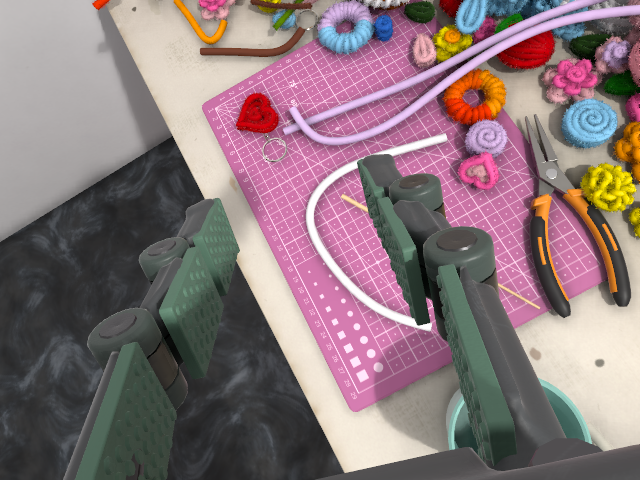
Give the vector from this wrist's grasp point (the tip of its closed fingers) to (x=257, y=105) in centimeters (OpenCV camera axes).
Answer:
(-4.7, -11.4, 25.2)

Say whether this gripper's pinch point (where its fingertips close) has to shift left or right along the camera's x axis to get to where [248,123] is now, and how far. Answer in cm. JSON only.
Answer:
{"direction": "left", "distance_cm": 5.3}

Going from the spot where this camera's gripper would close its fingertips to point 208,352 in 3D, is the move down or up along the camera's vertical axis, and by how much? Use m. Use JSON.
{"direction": "down", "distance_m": 0.035}

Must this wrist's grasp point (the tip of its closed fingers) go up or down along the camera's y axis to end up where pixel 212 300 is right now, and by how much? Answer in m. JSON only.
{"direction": "down", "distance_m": 0.023}

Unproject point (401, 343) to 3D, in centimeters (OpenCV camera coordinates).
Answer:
(6.1, 7.7, 35.7)

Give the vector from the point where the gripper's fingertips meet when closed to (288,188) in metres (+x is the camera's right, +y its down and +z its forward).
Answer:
(-0.018, -0.040, 0.235)

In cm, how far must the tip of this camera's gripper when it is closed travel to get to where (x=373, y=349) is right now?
21.4

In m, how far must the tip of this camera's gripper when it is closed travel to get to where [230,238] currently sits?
0.03

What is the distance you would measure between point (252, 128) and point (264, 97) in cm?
3.0

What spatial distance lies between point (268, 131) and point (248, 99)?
0.113 feet

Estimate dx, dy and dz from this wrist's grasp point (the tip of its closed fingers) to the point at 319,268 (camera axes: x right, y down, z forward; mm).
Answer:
(8, 26, 213)

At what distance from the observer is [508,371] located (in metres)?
0.08

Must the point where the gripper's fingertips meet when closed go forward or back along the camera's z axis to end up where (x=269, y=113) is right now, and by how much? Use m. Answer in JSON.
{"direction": "forward", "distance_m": 0.246}

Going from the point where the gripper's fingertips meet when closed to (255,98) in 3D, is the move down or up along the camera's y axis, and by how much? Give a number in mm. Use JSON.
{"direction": "up", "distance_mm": 121}

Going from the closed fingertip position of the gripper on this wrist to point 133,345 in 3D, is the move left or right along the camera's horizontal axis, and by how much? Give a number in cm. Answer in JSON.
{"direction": "left", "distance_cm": 3.4}

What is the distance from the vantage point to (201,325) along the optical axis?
0.14 metres

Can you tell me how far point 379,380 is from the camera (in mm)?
354

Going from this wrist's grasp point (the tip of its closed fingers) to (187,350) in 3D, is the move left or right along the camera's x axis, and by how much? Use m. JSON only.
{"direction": "left", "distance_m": 0.026}

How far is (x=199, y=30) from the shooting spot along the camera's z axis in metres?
0.46

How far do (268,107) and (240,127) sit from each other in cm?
3.1
